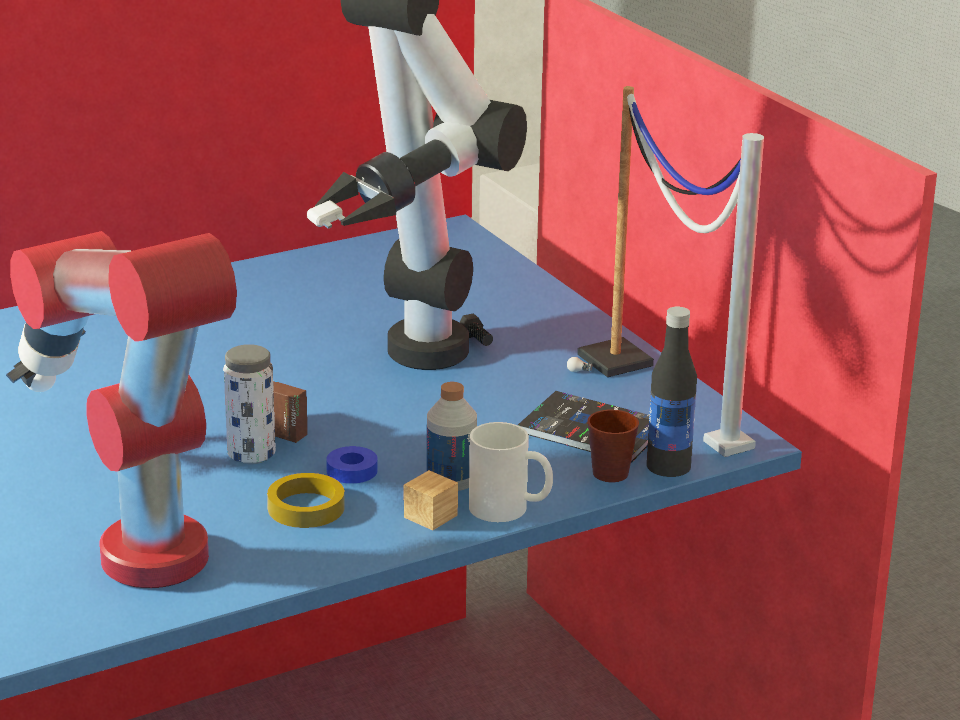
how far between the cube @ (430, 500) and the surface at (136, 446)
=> Just about 0.40 m.
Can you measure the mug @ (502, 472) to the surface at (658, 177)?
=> It comes to 0.51 m.
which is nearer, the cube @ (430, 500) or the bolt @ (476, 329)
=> Should be the cube.
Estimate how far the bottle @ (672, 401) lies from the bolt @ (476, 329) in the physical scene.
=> About 0.48 m.
